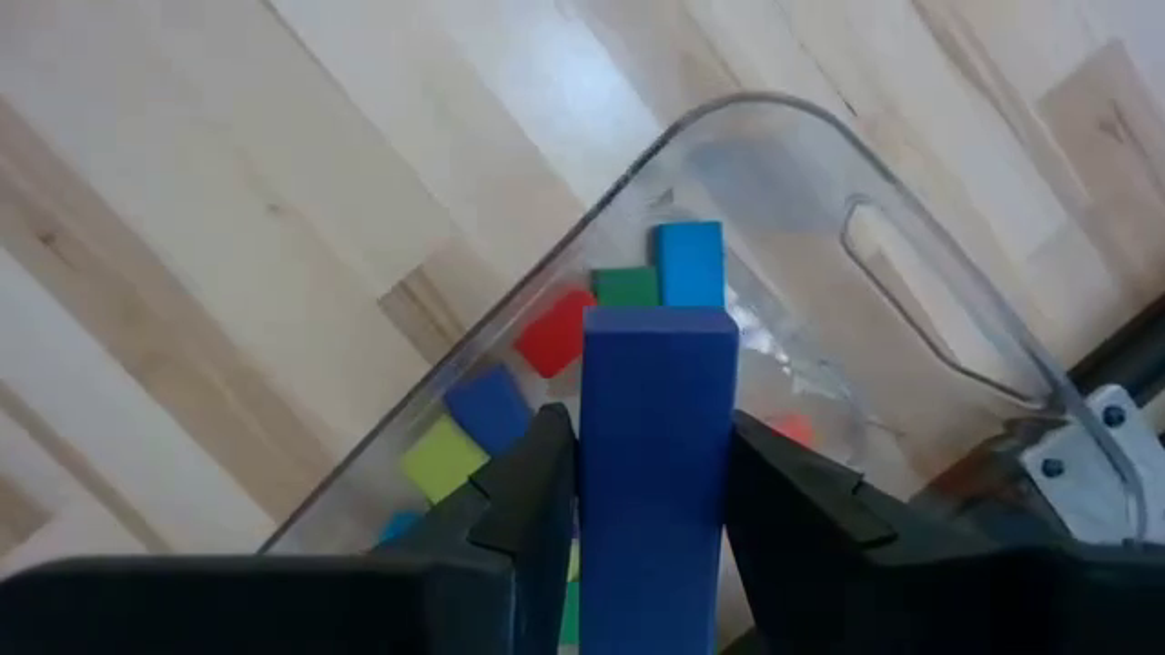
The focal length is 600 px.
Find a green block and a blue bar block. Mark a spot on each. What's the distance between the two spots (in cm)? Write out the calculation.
Green block: pixel (625, 288), depth: about 22.4 cm
Blue bar block: pixel (486, 406), depth: about 22.3 cm
Offset across the image: about 6.8 cm
Depth offset = 22.4 - 22.3 = 0.1 cm
Total distance = sqrt(offset across the image^2 + depth offset^2) = sqrt(6.8^2 + 0.1^2) = 6.8 cm
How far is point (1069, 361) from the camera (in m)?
0.264
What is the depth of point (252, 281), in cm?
22.7
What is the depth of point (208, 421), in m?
0.232
